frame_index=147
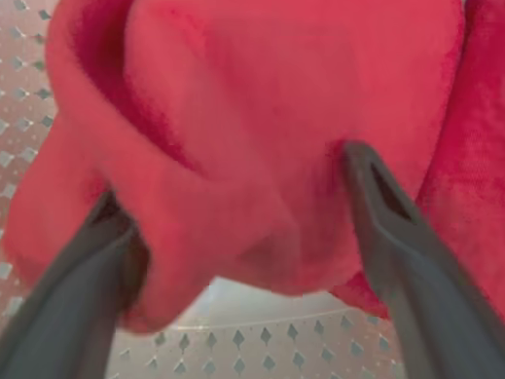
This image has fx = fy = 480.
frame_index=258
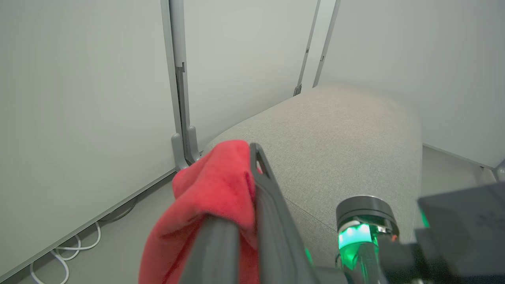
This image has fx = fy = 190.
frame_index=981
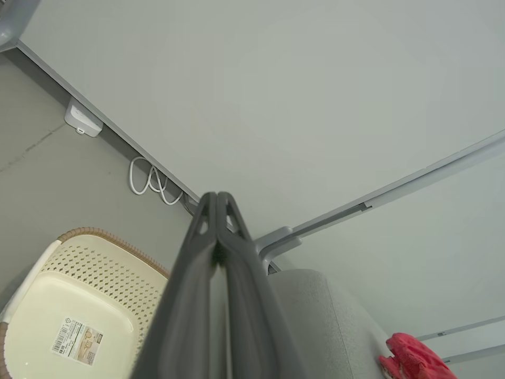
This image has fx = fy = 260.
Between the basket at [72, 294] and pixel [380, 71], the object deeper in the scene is pixel [380, 71].
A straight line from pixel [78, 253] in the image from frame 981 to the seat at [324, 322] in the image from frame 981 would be 52.0 centimetres long.
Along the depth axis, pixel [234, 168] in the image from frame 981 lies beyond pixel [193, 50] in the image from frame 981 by 21.5 centimetres.
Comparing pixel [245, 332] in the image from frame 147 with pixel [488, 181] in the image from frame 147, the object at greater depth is pixel [245, 332] in the image from frame 147.
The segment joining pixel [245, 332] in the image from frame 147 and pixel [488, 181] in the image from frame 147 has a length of 13.5 centimetres.
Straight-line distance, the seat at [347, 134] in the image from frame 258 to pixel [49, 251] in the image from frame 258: 95.1 centimetres.
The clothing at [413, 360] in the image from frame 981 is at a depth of 54.3 centimetres.
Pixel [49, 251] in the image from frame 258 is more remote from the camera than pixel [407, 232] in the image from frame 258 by 15.7 centimetres.
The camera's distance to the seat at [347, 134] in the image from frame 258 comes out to 59.5 centimetres.
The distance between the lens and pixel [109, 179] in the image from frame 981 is 64.8 centimetres.
